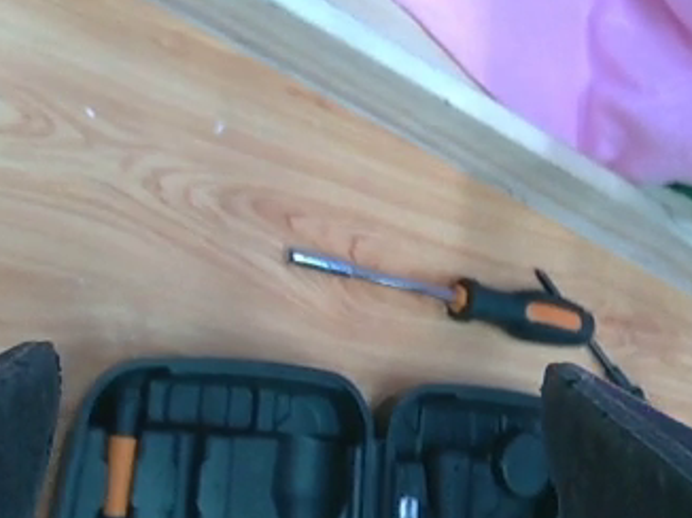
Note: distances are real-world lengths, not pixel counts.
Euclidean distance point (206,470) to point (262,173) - 5.9 inches.
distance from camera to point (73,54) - 14.7 inches.
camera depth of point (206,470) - 13.9 inches.
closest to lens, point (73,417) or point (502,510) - Point (73,417).
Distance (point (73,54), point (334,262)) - 6.4 inches.
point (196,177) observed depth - 15.7 inches.
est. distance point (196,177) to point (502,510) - 9.6 inches.
